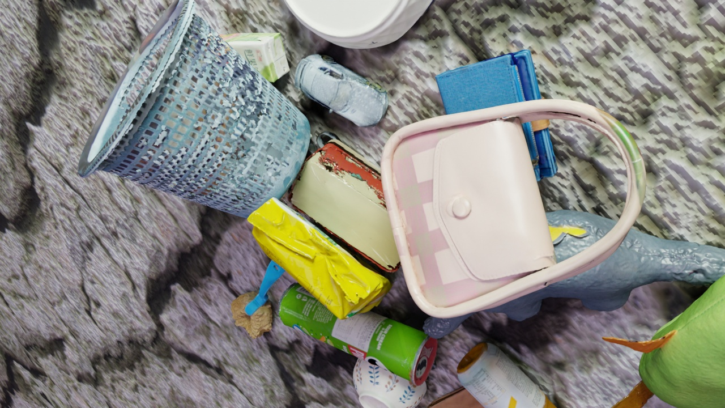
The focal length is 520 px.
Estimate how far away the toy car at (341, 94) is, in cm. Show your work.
Edges: (297, 65), (384, 115)
Physical size across the view ~ 12.1 cm
Size in pixels = sqrt((384 - 297)**2 + (115 - 65)**2) = 100 px
Depth = focal length * physical size / size in pixels = 520 * 12.1 / 100 = 62.9 cm
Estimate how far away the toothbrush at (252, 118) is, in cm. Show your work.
Edges: (198, 117), (309, 124)
Physical size across the view ~ 15.6 cm
Size in pixels = sqrt((309 - 198)**2 + (124 - 117)**2) = 111 px
Depth = focal length * physical size / size in pixels = 520 * 15.6 / 111 = 73.1 cm
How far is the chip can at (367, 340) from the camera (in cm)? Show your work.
Edges: (281, 296), (432, 365)
Physical size across the view ~ 23.9 cm
Size in pixels = sqrt((432 - 281)**2 + (365 - 296)**2) = 166 px
Depth = focal length * physical size / size in pixels = 520 * 23.9 / 166 = 74.9 cm
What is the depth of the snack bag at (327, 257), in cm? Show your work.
Edges: (249, 214), (374, 307)
Physical size across the view ~ 19.2 cm
Size in pixels = sqrt((374 - 249)**2 + (307 - 214)**2) = 156 px
Depth = focal length * physical size / size in pixels = 520 * 19.2 / 156 = 64.0 cm
